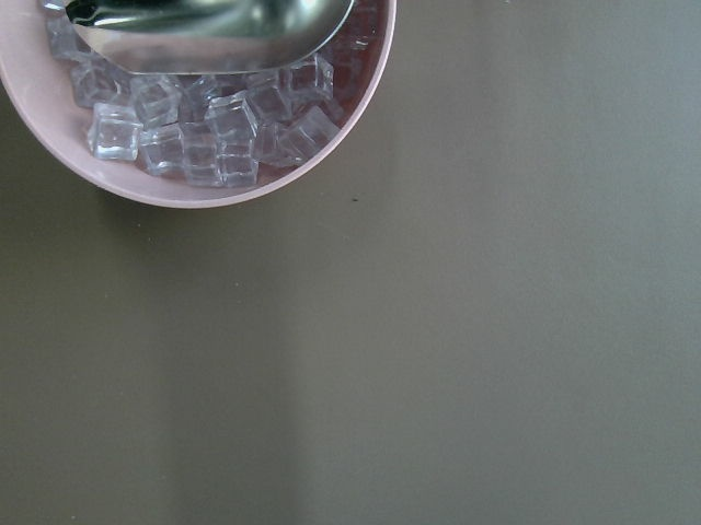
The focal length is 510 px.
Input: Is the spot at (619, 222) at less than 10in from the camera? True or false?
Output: False.
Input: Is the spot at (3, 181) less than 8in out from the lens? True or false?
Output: False.
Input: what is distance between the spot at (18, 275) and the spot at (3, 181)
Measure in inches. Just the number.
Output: 2.6
